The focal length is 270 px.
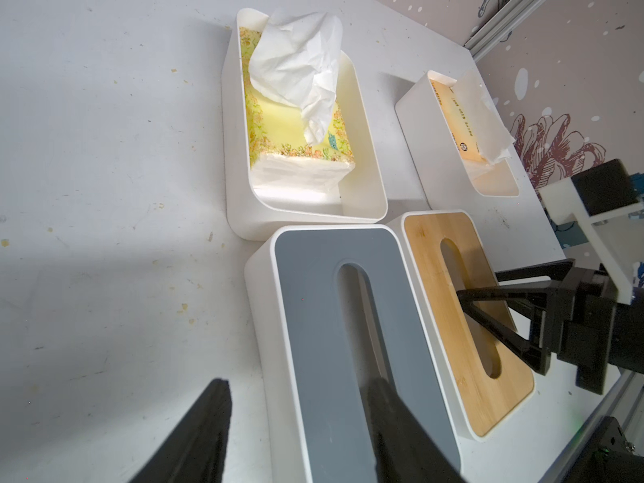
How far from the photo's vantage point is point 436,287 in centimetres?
24.2

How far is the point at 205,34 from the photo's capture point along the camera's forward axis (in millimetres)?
267

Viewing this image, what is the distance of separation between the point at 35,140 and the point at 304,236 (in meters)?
0.187

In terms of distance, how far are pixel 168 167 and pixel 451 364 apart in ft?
0.871

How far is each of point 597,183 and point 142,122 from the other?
34.3 centimetres

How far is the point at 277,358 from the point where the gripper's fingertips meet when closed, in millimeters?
71

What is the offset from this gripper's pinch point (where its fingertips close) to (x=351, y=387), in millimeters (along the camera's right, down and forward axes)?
(24, 32, 68)

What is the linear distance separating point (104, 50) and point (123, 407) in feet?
0.822

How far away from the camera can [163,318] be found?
0.173 meters

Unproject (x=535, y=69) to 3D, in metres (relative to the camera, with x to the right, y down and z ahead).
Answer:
(0.488, -0.370, 0.656)

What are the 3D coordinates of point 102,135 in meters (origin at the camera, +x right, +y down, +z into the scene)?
(-0.162, -0.073, 0.186)

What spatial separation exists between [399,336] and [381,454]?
118 millimetres

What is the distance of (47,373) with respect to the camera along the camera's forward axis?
136 millimetres

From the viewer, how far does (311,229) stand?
18.6 cm

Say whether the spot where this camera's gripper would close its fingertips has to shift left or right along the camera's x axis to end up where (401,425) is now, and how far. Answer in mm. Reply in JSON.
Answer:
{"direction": "right", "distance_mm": 28}

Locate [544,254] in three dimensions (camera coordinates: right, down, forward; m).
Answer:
(0.405, 0.022, 0.529)

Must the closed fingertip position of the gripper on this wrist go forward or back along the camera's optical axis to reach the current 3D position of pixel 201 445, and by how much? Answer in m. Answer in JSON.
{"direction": "back", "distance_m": 0.027}

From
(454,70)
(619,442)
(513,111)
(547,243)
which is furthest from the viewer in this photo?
(513,111)

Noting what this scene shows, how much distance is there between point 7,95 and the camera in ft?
0.529

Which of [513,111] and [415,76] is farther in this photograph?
[513,111]

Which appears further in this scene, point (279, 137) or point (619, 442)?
point (619, 442)

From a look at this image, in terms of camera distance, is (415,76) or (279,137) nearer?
(279,137)

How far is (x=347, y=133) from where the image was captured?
275mm

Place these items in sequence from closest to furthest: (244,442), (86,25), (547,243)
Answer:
(244,442) → (86,25) → (547,243)

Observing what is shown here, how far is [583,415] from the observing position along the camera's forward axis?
41.5 centimetres

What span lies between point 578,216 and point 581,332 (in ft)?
0.257

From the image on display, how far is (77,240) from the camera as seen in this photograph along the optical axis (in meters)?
0.160
